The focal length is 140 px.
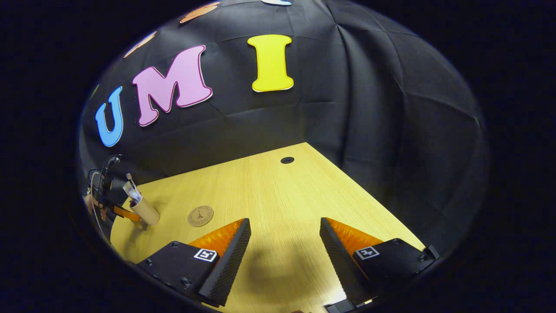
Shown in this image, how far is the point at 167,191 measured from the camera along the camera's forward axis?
447 millimetres

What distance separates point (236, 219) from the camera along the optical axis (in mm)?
300

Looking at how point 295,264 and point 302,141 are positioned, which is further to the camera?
point 302,141

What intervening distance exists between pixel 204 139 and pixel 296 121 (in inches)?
15.88

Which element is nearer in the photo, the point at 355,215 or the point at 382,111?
the point at 355,215

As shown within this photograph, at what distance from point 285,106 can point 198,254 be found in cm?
57.7

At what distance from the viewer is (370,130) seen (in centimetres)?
46.1

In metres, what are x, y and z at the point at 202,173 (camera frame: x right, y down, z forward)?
(-0.333, 0.065, 0.541)

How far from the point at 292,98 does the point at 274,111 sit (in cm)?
9.7

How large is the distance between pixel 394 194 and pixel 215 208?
2.212 feet

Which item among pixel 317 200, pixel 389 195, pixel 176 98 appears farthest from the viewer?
pixel 389 195

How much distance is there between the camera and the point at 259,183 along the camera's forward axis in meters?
0.423

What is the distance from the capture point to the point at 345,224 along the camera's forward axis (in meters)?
0.115

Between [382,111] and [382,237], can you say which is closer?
[382,237]

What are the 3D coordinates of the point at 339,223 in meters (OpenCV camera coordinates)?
(0.062, 0.073, 0.120)

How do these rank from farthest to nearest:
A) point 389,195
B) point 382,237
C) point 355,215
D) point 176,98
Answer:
point 389,195, point 176,98, point 355,215, point 382,237

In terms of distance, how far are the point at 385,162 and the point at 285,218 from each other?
0.470 meters

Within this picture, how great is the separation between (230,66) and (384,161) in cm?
73.4

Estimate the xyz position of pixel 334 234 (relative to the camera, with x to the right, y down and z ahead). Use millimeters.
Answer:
(49, 75, 100)

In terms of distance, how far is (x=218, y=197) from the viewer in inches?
15.06

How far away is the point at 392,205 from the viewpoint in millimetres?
437

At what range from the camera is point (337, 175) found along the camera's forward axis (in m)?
0.396

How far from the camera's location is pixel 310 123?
0.599m
